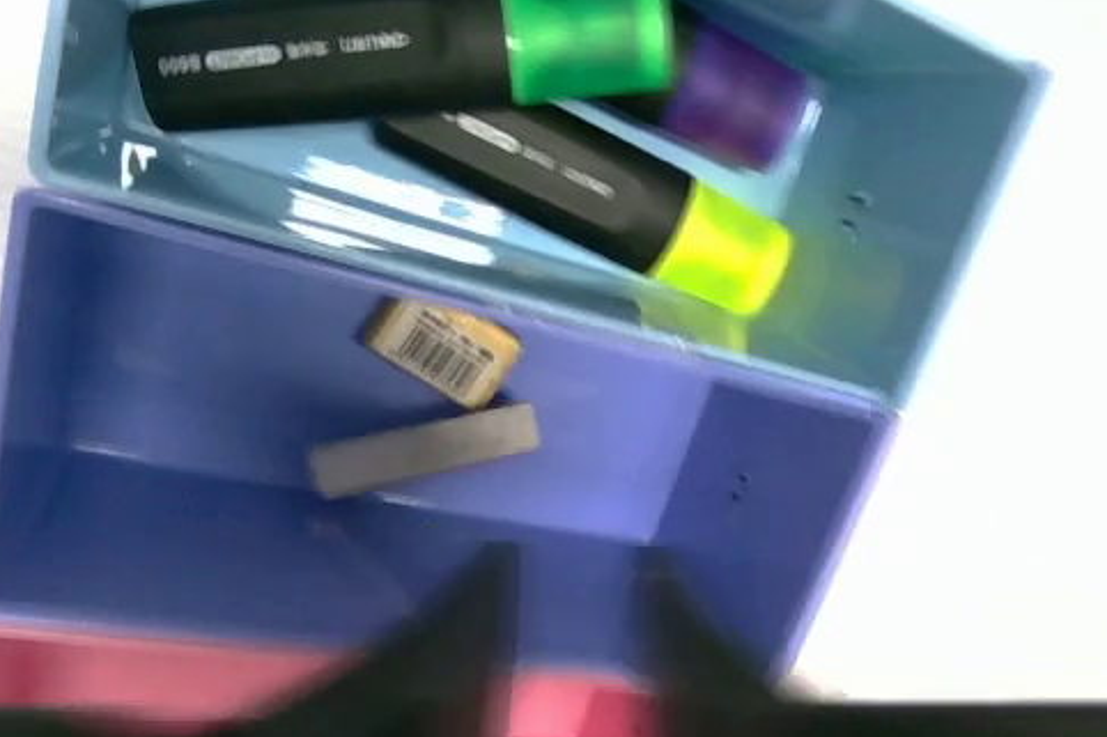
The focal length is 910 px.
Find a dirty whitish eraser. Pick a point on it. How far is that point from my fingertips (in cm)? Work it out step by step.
Where the fingertips would meet: pixel (572, 564), depth ≈ 14.9 cm
Dirty whitish eraser: pixel (350, 467), depth ≈ 23.0 cm
Ahead = object depth - fingertip depth = 23.0 - 14.9 = 8.1 cm
Right of the fingertips ≈ -6.0 cm
Down from the fingertips ≈ -1.6 cm
Straight-line distance = √(ahead² + right² + down²) = √(8.1² + (-6.0)² + (-1.6)²) = 10.2 cm
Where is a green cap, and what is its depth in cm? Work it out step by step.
Pixel: (589, 19)
Opposite edges: (508, 35), (672, 19)
Span in the image = √((672 - 508)² + (35 - 19)²) = 165 px
Physical span ≈ 3.3 cm
Distance from the camera = focal length · physical span / span in the image = 910 · 3.3 / 165 = 18.2 cm
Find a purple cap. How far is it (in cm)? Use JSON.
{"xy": [738, 104], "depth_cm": 21.5}
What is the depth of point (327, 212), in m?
0.203
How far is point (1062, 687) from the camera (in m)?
0.375
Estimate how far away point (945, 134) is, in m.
0.193
